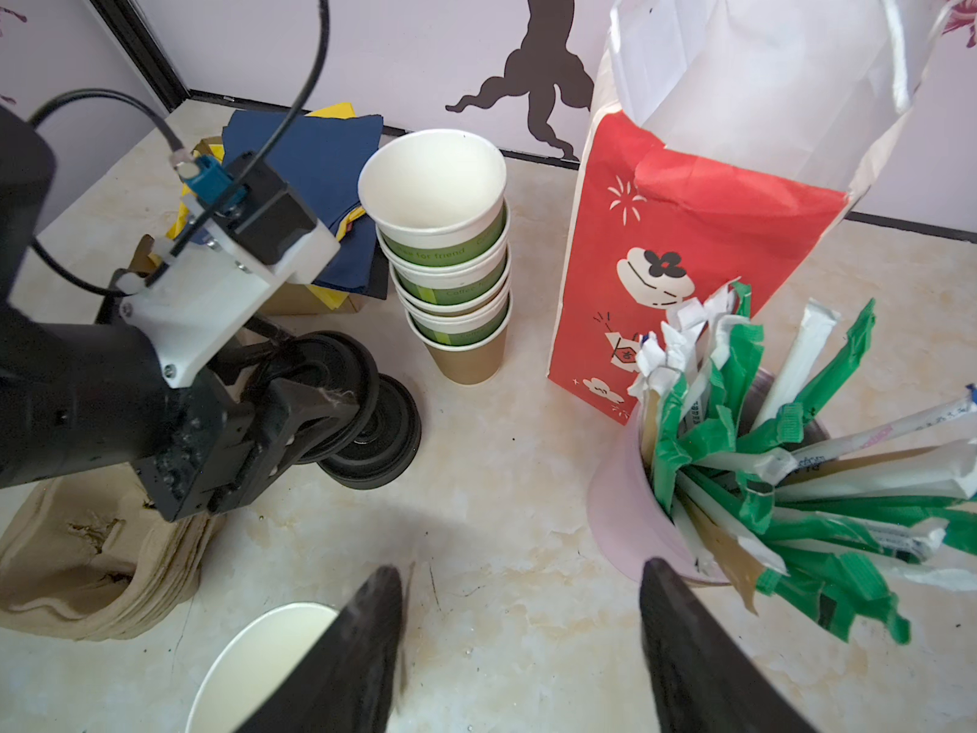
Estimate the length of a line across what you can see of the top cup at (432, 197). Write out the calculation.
Physical size ≈ 8.6 cm
Opposite edges: (432, 129), (432, 266)
Size in pixels = 266 - 129 = 137 px
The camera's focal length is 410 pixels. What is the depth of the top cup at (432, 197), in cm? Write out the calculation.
Depth = focal length × physical size / size in pixels = 410 × 8.6 / 137 = 25.7 cm
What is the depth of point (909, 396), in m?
0.390
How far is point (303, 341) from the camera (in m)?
0.284
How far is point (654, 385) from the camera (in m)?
0.162
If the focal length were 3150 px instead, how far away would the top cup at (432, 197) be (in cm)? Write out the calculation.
Depth = focal length × physical size / size in pixels = 3150 × 8.6 / 137 = 197.7 cm
